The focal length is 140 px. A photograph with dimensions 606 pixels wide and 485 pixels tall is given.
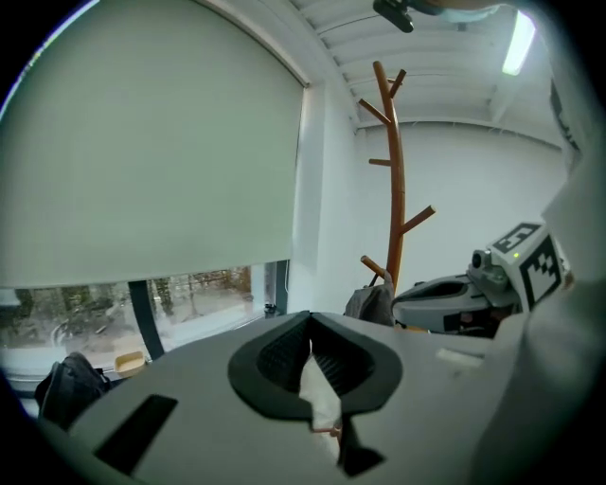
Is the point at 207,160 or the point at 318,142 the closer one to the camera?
the point at 207,160

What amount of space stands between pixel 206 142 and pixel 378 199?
1.879 meters

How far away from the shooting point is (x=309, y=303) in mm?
1064

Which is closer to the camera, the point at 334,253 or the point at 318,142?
the point at 318,142

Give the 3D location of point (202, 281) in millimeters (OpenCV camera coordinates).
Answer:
(-687, 267, 815)

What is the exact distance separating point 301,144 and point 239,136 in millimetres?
609

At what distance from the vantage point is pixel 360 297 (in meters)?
0.295

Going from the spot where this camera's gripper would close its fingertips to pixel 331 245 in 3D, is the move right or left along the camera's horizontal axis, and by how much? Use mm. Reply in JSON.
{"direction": "right", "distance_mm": 222}

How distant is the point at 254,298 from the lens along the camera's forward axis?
124.6cm

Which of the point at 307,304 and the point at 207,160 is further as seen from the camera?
the point at 307,304

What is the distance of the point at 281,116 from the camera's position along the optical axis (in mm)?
865

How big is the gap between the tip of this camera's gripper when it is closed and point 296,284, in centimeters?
104.8

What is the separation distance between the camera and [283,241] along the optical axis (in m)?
1.022

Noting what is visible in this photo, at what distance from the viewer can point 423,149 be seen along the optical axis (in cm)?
137.4

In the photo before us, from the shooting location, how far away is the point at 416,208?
1.502m

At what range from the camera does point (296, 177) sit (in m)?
1.098

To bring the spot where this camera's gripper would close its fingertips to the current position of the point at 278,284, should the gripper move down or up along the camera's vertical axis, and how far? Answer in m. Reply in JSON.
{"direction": "down", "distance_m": 0.316}

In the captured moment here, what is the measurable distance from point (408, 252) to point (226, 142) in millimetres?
2047

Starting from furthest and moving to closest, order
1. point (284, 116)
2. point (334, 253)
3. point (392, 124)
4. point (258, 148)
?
1. point (334, 253)
2. point (284, 116)
3. point (258, 148)
4. point (392, 124)

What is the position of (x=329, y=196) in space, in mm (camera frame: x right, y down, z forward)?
(189, -361, 1104)

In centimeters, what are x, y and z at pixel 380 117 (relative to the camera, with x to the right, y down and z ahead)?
(20.2, -33.5, 28.8)

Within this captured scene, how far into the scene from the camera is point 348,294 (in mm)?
1896

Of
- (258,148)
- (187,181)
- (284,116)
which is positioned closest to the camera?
(187,181)

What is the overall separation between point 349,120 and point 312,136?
3.577 feet

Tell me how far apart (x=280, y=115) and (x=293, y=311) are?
1.565m

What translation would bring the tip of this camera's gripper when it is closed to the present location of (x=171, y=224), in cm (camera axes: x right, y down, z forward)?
(-52.7, -11.9, 32.6)

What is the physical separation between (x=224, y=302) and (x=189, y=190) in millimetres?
872
